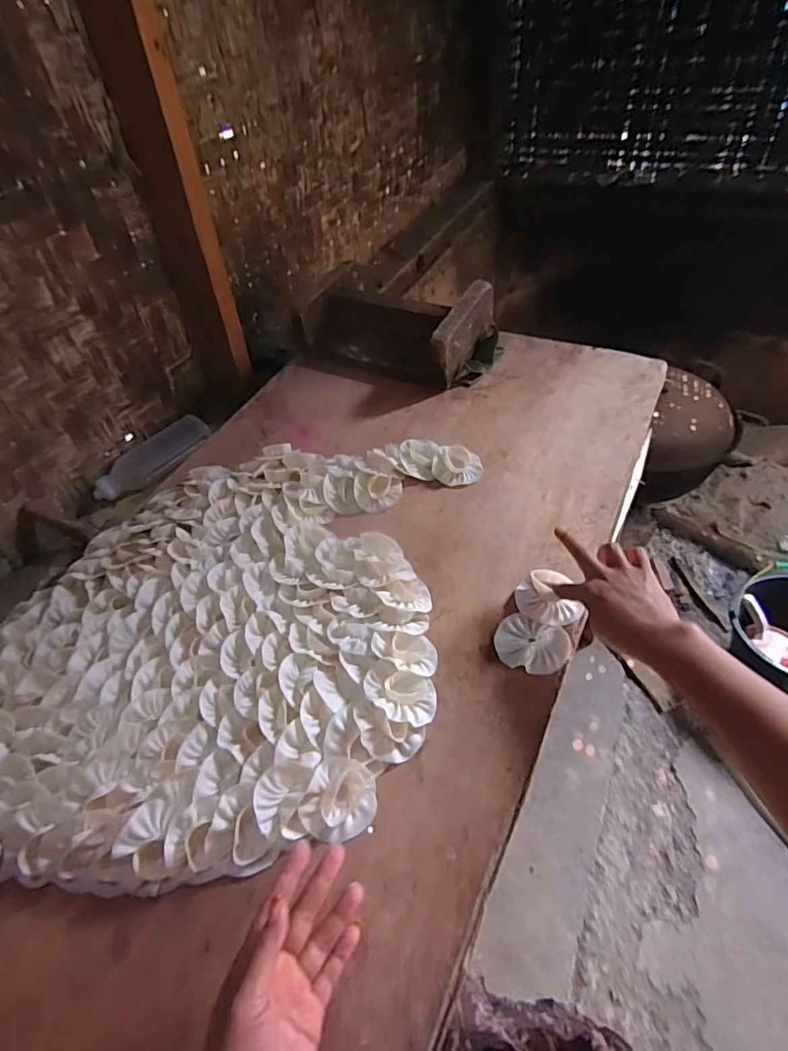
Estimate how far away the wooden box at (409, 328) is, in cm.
97.9
